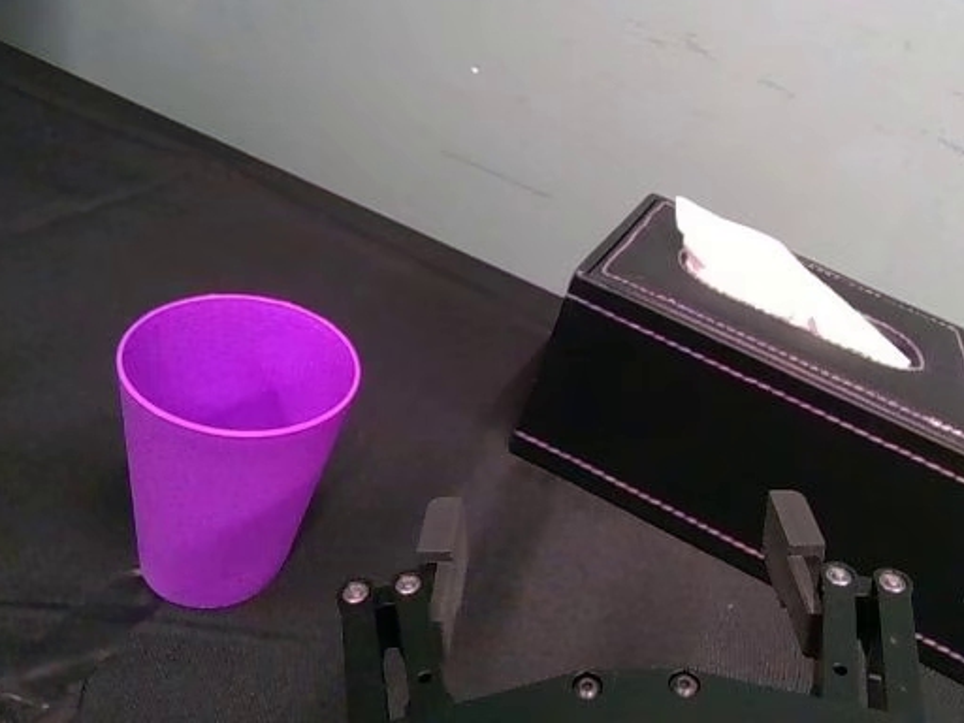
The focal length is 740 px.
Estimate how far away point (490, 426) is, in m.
0.343
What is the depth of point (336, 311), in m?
0.381
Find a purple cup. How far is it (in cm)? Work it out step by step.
Location: (236, 385)
Endpoints: (230, 294), (263, 586)
Size in the image = √((263 - 230)² + (586 - 294)²) = 294 px
Real size ≈ 9.3 cm
Distance from the camera = focal length · real size / size in the image = 740 · 9.3 / 294 = 23.4 cm
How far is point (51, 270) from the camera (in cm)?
34.0
